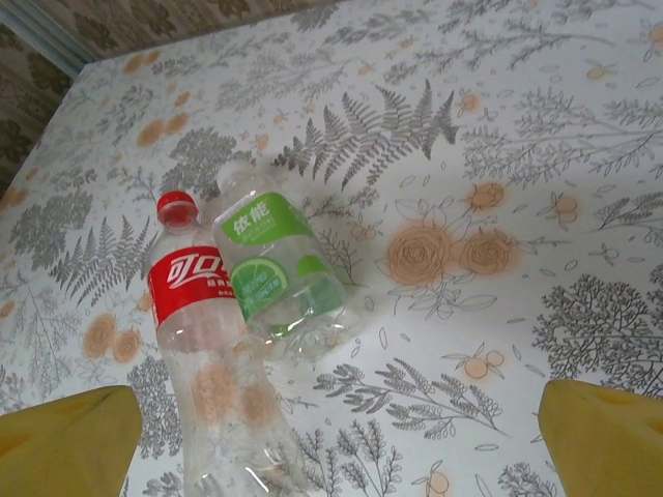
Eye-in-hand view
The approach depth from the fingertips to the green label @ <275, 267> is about 5.3 in.
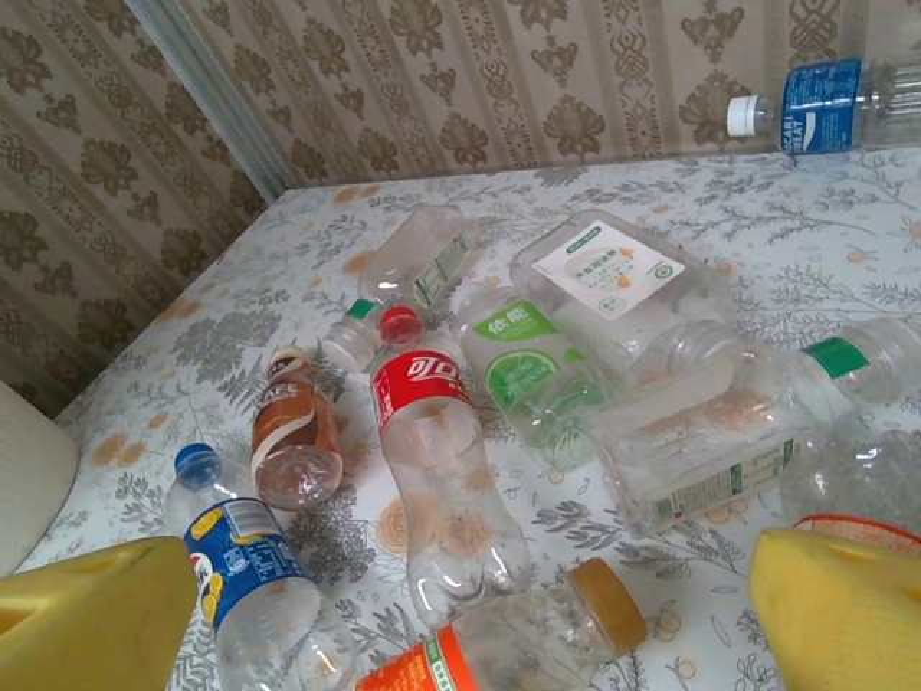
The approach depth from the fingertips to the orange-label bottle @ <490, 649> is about 3.3 in.
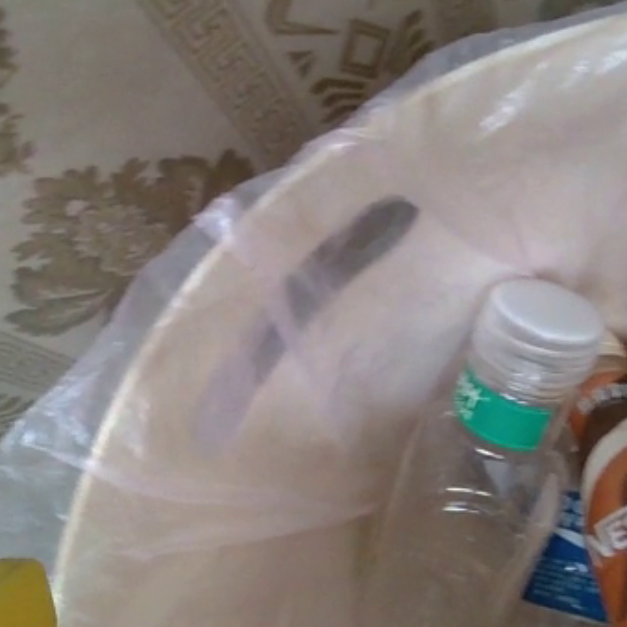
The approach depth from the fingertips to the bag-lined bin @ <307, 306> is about 4.4 in.
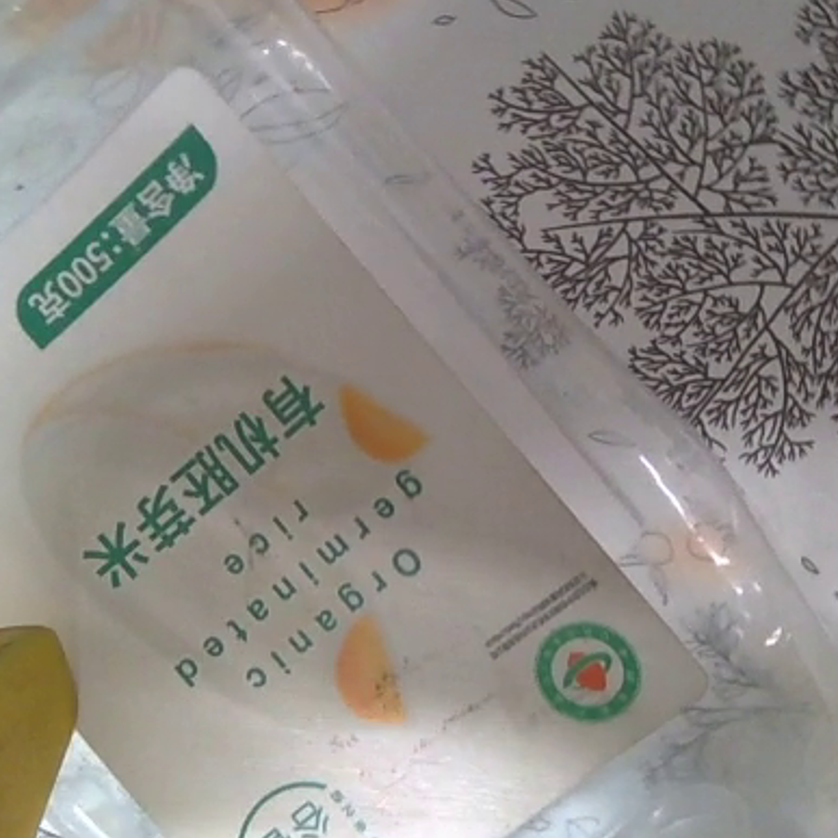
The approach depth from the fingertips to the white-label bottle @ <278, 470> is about 0.3 in.
